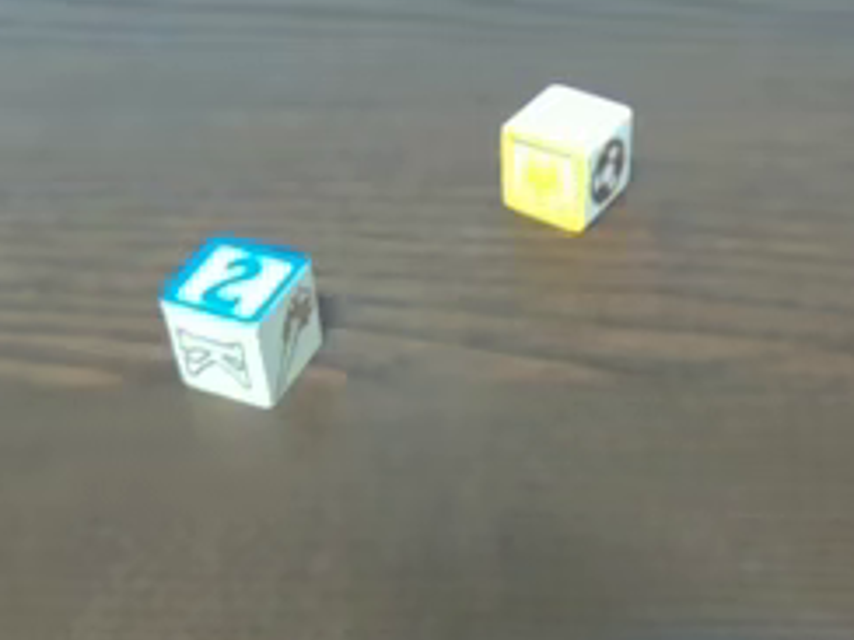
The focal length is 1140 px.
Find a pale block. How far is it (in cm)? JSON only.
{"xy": [239, 299], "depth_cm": 28.7}
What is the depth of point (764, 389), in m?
0.31
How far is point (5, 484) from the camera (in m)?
0.29
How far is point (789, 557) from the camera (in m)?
0.27
